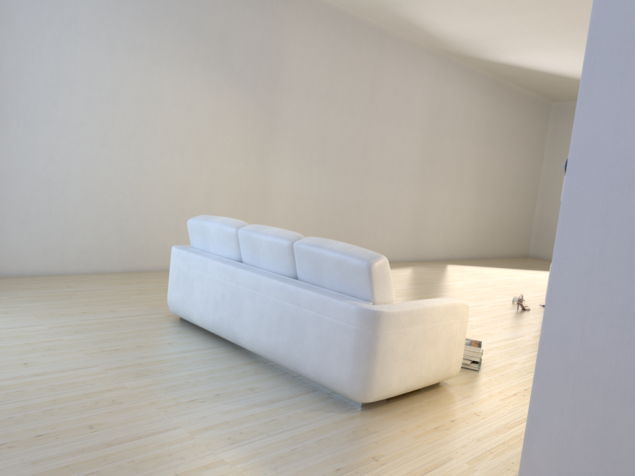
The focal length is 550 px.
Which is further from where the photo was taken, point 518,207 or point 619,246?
point 518,207

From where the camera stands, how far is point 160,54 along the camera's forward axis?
19.0 ft

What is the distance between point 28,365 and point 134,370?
569 mm

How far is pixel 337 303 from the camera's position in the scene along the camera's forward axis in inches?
118

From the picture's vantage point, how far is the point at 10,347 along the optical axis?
3308mm

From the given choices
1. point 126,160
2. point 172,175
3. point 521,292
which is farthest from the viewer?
point 521,292

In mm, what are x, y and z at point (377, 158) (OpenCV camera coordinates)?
(928, -1226, 8527)

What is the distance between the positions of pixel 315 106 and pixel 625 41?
5684 millimetres

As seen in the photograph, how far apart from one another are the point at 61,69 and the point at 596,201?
4.84 metres

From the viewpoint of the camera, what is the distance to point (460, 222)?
10513 mm

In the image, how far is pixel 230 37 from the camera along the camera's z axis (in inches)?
251

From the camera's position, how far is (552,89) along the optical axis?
441 inches

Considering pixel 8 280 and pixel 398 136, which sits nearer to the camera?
pixel 8 280

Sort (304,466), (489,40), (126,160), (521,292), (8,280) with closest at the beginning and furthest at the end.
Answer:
(304,466)
(8,280)
(126,160)
(521,292)
(489,40)

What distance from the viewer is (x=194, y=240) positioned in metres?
4.22

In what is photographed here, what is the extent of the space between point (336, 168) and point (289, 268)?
4641 mm

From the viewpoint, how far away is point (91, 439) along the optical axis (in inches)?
92.1

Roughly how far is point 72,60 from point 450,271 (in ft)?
20.4

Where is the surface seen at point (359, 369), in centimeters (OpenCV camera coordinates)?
(22, 69, 289)

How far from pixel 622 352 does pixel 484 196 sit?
935 centimetres

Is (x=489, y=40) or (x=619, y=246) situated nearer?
(x=619, y=246)

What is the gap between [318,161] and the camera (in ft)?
25.1

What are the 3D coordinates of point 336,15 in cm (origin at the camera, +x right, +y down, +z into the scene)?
(26, -302, 747)
